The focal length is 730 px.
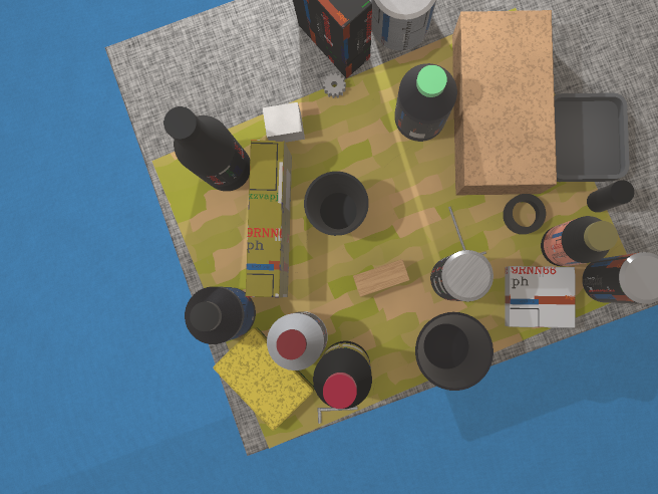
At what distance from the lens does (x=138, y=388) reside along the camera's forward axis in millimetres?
1752

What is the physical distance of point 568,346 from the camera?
1712mm

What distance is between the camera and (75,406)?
1.76m

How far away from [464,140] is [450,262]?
0.498 feet

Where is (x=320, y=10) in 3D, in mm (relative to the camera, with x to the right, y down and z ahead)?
(-9, -244, 750)

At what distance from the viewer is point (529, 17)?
811 millimetres

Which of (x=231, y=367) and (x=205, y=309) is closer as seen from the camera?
(x=205, y=309)

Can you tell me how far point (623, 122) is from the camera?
0.86 meters

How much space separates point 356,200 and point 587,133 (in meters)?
0.29

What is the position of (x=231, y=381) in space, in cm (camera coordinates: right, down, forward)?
(-11.4, 15.6, 85.0)

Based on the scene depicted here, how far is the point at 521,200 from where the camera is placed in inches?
33.74

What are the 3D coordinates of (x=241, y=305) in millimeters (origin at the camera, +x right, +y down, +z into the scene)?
(-95, 63, 787)

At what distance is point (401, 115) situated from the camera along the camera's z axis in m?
0.82

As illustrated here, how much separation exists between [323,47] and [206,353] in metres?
1.05

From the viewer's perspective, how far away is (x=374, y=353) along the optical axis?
0.87 metres

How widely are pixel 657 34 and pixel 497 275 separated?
358 millimetres

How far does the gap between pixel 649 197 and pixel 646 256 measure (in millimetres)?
166

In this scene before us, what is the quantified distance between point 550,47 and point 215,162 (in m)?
0.39

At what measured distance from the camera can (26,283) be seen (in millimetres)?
1781
